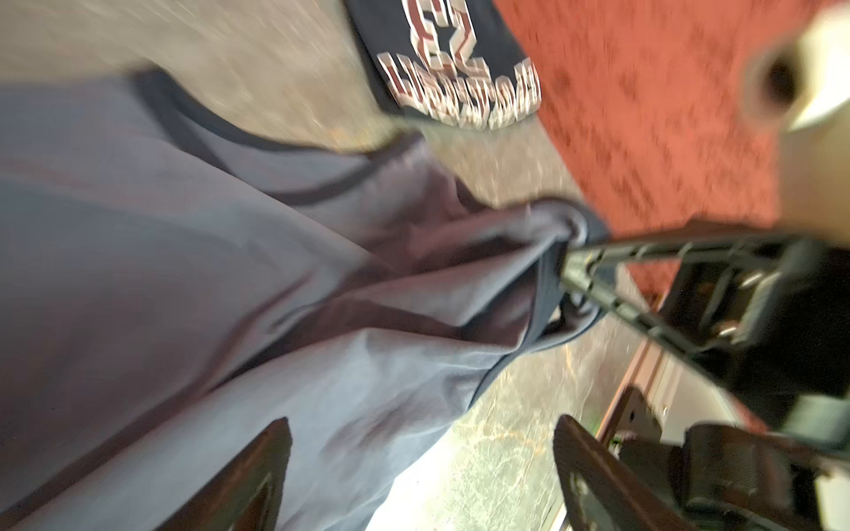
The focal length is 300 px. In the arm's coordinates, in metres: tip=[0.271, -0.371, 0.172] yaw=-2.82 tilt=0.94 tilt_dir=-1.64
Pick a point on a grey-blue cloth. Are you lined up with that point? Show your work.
Grey-blue cloth: pixel (237, 281)
Going straight down, the gripper lands at: (321, 411)
Error right in the image ≈ -0.072 m
Error up in the image ≈ 0.085 m
Image right, in the arm's axes = (cos(yaw), sin(yaw)) = (cos(-2.82), sin(-2.82)) = (-0.949, -0.316)
Image up, in the arm's axes = (-sin(yaw), cos(yaw)) = (0.316, -0.949)
Move = error right × image right + error up × image up = -0.072 × (-0.949, -0.316) + 0.085 × (0.316, -0.949) = (0.095, -0.058) m
New position = tip + move = (0.271, -0.371) + (0.095, -0.058) = (0.366, -0.429) m
Length of the move = √(0.095² + (-0.058)²) = 0.111 m
Lined up (within 0.02 m)? 0.111 ≥ 0.02, so no
